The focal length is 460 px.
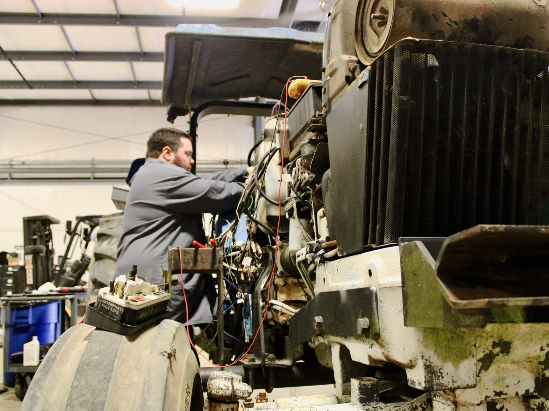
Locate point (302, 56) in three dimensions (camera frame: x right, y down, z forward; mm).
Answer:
(173, -927, 2872)

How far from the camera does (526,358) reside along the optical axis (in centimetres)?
113

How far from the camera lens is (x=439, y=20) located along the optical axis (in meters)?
1.25

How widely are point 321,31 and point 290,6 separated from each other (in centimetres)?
92

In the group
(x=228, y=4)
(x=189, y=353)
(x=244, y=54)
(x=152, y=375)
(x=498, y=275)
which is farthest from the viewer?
(x=228, y=4)

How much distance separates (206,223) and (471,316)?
3241 millimetres

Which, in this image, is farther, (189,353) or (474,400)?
(189,353)

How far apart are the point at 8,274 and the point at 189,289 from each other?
8.34 metres

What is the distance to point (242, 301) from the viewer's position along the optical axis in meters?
2.64

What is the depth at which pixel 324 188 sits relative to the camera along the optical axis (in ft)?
5.19

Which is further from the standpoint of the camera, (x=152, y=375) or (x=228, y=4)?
(x=228, y=4)

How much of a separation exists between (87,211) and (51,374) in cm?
1087

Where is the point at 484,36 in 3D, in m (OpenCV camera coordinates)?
(0.57, -0.46, 1.27)

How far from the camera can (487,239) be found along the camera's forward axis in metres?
0.86

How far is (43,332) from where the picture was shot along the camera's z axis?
190 inches

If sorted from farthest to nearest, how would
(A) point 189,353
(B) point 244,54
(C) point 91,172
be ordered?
1. (C) point 91,172
2. (B) point 244,54
3. (A) point 189,353

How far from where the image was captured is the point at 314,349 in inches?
89.3

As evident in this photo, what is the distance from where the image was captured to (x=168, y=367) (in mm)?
1198

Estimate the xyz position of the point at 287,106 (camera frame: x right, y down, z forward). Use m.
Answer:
(0.06, -0.48, 2.25)

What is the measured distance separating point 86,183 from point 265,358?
10387 mm

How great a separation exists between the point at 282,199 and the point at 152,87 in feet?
30.1

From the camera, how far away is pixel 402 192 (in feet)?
3.85

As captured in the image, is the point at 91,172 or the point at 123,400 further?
the point at 91,172
